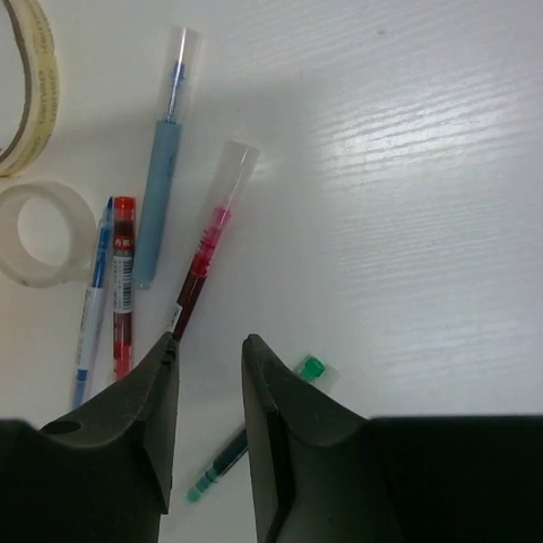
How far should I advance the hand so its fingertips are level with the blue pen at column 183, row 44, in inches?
4.9 in.
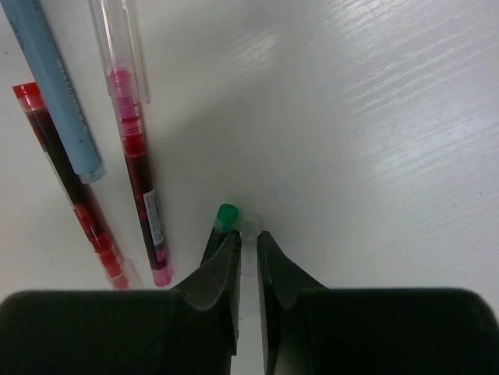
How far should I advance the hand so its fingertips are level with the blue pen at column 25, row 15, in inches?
1.7 in.
